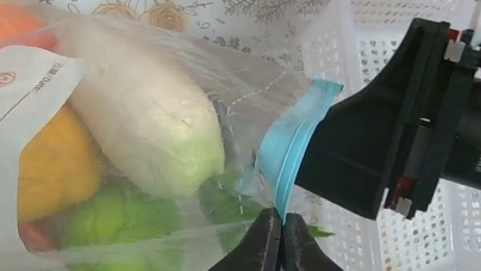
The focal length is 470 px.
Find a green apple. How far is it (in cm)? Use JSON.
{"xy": [135, 263], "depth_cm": 25.8}
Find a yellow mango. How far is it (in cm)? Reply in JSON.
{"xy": [61, 166], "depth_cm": 21.9}
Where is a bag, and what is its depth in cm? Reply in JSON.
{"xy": [106, 154], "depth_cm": 23.0}
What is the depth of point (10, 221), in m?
0.206
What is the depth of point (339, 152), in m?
0.244
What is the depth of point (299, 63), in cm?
44.0
